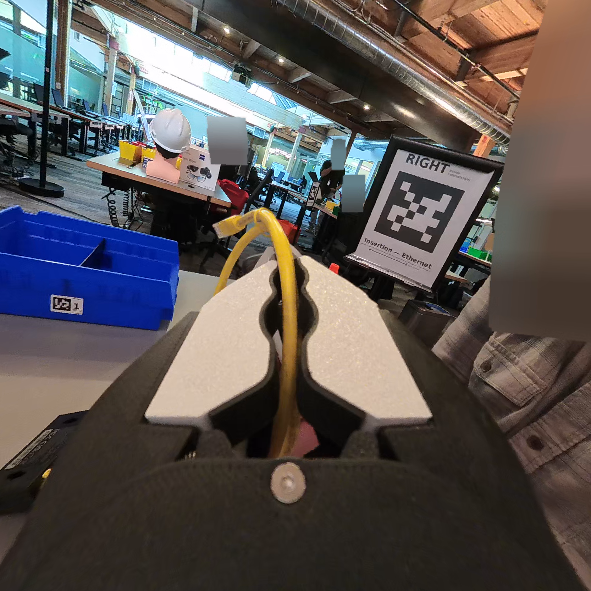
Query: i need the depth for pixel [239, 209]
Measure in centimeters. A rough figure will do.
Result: 246 centimeters
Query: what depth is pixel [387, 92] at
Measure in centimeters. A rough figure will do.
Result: 418 centimeters
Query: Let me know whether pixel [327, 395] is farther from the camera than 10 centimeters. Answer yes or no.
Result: no
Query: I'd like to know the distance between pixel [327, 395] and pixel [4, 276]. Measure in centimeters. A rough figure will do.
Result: 51 centimeters
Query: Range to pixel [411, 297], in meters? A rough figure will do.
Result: 4.28 meters
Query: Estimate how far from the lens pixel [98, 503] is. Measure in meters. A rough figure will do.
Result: 0.05 meters
